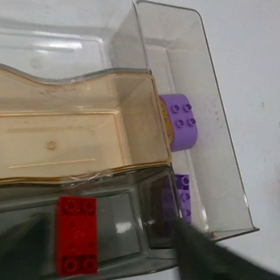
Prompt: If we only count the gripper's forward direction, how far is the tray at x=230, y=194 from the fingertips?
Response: 12.2 centimeters.

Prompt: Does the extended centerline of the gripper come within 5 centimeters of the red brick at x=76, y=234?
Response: Nope.

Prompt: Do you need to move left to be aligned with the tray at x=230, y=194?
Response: Nope.

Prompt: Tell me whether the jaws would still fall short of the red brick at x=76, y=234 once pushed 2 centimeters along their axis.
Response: Yep.

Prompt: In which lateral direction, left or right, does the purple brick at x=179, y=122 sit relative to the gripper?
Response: Right.

